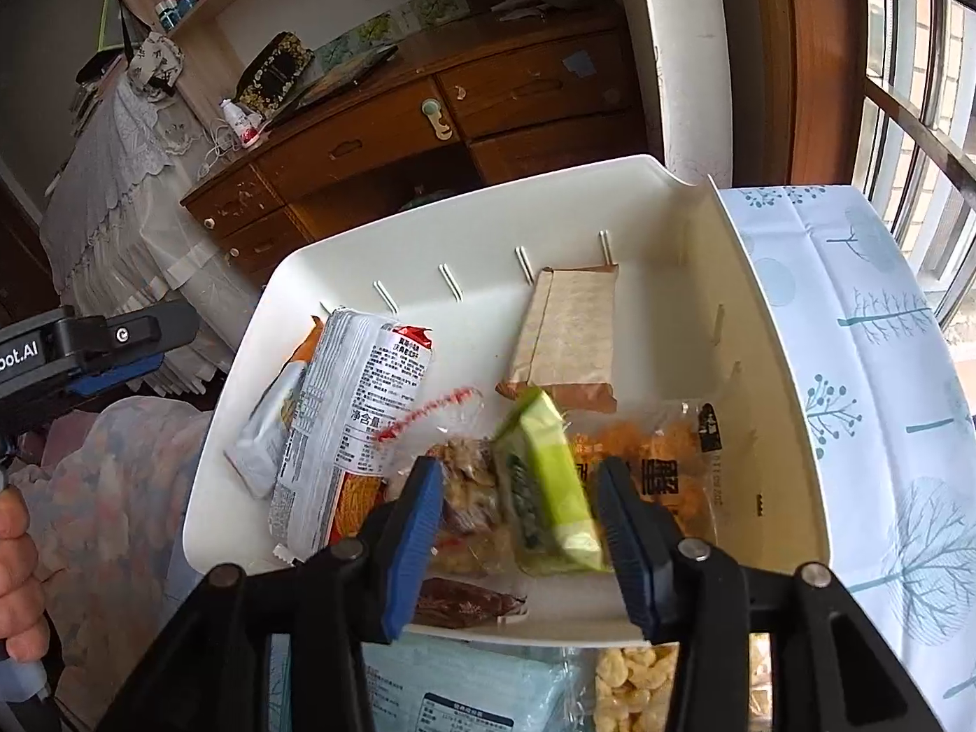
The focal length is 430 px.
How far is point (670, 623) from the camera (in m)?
0.060
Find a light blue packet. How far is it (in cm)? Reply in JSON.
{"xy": [462, 707], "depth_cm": 14.5}
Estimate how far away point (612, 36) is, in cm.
53.6
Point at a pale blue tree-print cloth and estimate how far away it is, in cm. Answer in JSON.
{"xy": [867, 364], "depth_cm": 20.1}
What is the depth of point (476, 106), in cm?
67.8
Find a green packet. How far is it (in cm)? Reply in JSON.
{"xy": [553, 490], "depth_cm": 11.0}
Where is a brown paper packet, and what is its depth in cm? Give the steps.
Pixel: (574, 329)
Edge pixels: (517, 336), (613, 338)
Span in the image = sqrt((613 - 517)**2 + (338 - 336)**2) = 96 px
Real span ~ 5.5 cm
Depth = focal length * real span / span in the image = 430 * 5.5 / 96 = 24.6 cm
